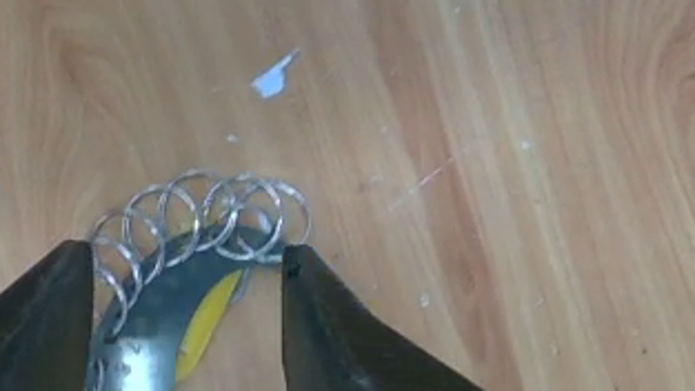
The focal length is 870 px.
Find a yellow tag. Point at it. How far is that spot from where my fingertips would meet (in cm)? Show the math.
Where the fingertips would meet: pixel (184, 266), depth ≈ 14.9 cm
Yellow tag: pixel (212, 312), depth ≈ 24.8 cm
Forward = object depth - fingertip depth = 24.8 - 14.9 = 9.9 cm
Right of the fingertips ≈ 0.4 cm
Down from the fingertips ≈ 2.6 cm
Straight-line distance = √(forward² + right² + down²) = √(9.9² + 0.4² + 2.6²) = 10.2 cm
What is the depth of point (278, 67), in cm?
25.2
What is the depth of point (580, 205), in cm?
26.6
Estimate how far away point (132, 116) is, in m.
0.247
